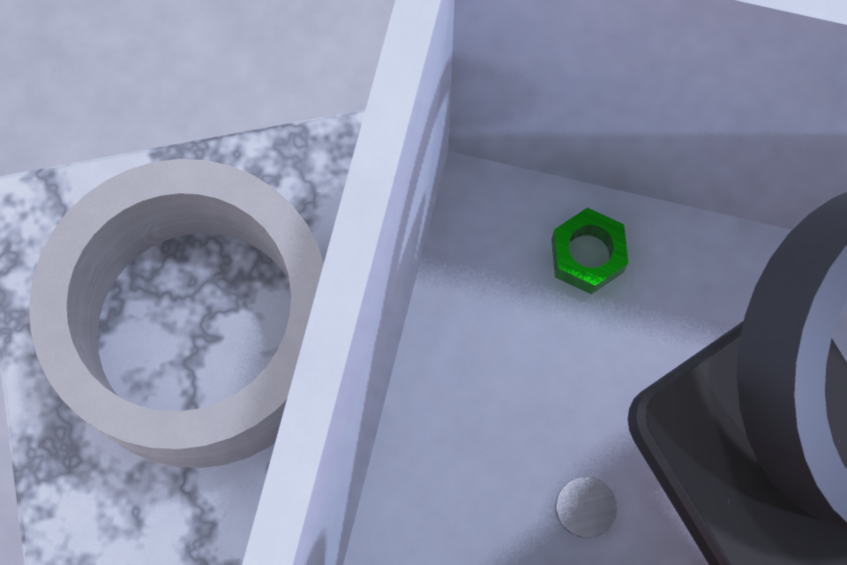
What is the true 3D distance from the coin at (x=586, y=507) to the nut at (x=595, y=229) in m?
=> Approximately 0.101 m.
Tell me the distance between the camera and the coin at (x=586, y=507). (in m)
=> Approximately 0.517 m.
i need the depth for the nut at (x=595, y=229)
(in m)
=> Approximately 0.535 m.
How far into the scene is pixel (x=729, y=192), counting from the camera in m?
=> Approximately 0.524 m.
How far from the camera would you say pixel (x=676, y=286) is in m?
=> Approximately 0.539 m.
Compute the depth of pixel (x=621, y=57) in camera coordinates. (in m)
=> Approximately 0.438 m.
